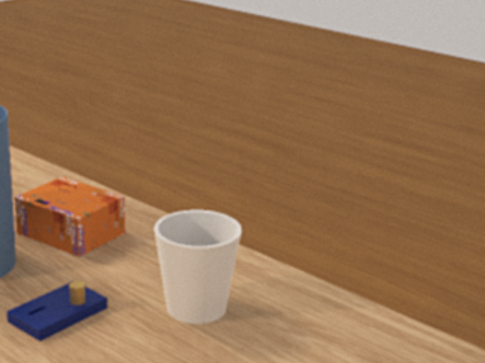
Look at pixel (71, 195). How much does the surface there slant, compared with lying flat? 0 degrees
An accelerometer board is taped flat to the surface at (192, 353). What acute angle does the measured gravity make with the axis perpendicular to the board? 0 degrees
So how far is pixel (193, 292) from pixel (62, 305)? 11.8 cm
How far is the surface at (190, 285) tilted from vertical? 8 degrees
